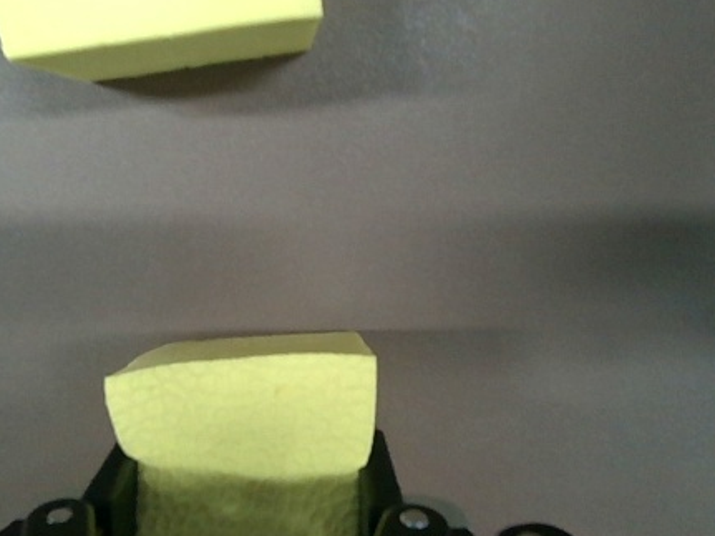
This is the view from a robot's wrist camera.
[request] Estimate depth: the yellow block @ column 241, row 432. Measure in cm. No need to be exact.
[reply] Approximately 13 cm
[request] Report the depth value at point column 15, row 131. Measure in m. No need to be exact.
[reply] Approximately 0.18 m
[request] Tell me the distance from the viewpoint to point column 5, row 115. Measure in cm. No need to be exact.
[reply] Approximately 17 cm
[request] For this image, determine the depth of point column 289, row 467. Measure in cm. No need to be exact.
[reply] Approximately 14 cm
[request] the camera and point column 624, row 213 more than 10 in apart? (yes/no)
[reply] No
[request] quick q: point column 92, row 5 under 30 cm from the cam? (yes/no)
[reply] Yes
